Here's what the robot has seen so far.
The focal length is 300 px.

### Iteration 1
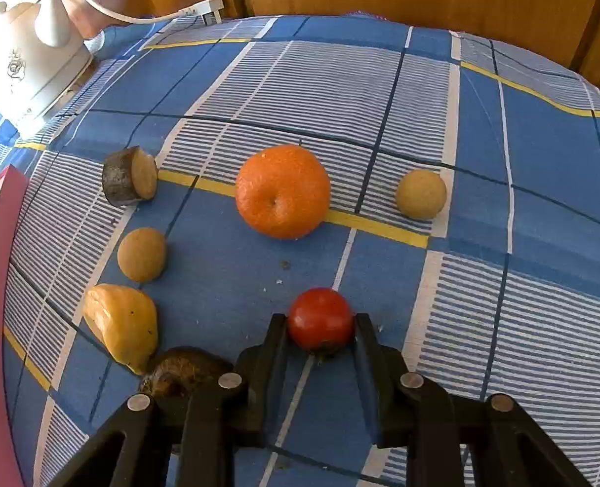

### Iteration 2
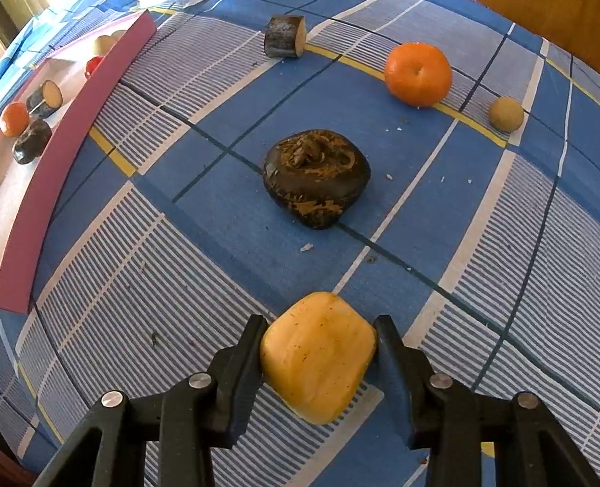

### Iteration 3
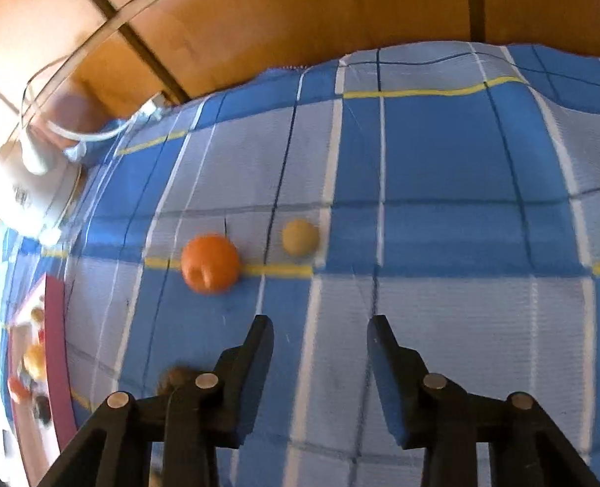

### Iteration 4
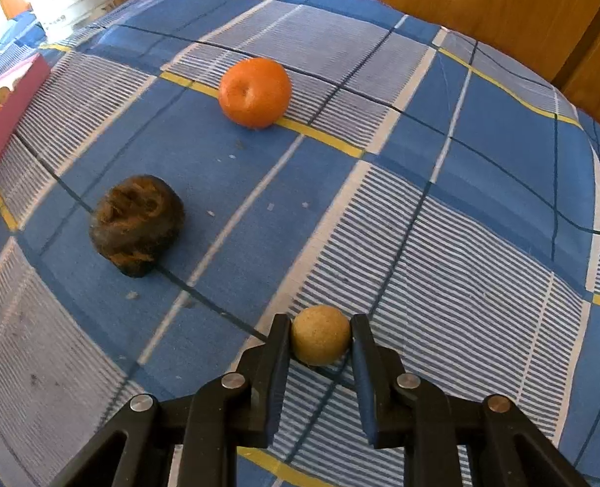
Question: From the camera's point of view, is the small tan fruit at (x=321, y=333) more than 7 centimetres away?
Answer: Yes

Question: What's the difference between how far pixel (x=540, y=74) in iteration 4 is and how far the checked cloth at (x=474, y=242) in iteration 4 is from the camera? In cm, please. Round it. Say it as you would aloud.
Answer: Eight centimetres

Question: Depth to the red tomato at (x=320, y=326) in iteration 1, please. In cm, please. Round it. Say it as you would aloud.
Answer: Eleven centimetres

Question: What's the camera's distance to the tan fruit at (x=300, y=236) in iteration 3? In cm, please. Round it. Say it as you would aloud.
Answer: Nineteen centimetres

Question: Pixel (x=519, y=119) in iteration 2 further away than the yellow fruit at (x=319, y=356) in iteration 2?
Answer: Yes

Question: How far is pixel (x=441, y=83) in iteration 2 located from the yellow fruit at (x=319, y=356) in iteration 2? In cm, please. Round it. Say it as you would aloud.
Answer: Sixteen centimetres

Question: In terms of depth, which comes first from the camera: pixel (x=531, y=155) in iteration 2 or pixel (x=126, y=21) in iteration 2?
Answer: Pixel (x=531, y=155) in iteration 2

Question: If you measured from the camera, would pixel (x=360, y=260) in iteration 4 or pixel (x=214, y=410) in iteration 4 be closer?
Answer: Pixel (x=214, y=410) in iteration 4

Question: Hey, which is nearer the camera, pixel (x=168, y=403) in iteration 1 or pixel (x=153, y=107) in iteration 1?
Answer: Pixel (x=168, y=403) in iteration 1

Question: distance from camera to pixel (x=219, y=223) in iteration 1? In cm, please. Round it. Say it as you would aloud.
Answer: Fifteen centimetres

